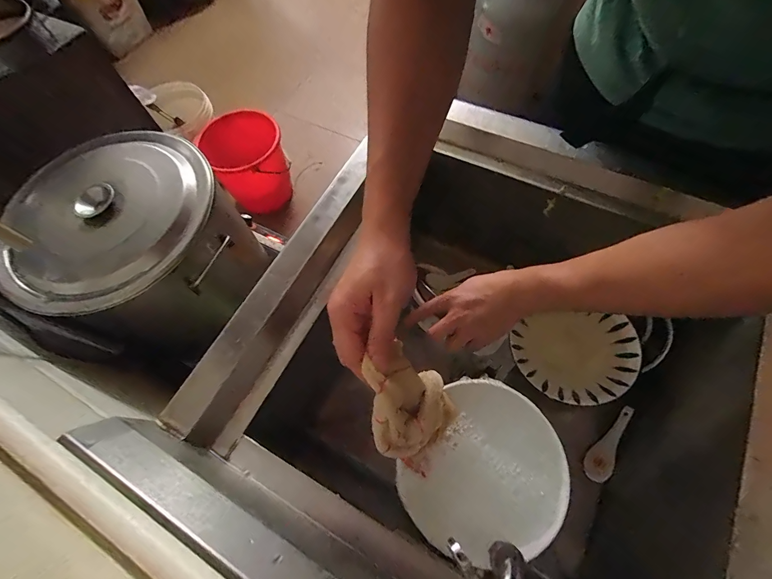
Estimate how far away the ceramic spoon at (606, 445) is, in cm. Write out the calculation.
Opposite edges: (625, 406), (598, 483)
Actual span parallel to the image plane ≈ 12.6 cm
Span in pixels = √((625 - 598)² + (483 - 406)²) = 82 px
Focal length ≈ 350 px
Distance from the camera = focal length · actual span / span in pixels = 350 · 12.6 / 82 = 53.8 cm
